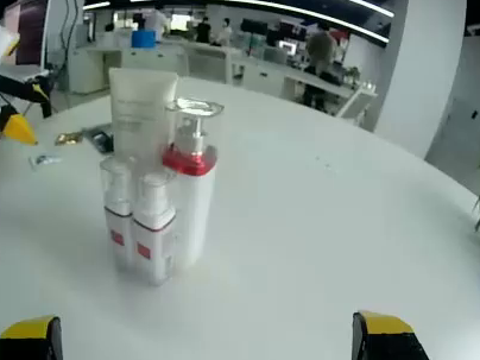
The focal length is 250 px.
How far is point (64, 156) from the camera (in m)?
0.41
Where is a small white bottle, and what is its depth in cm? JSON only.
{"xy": [153, 219], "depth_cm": 18.6}
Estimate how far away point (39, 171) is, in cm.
37.0
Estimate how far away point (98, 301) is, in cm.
21.6
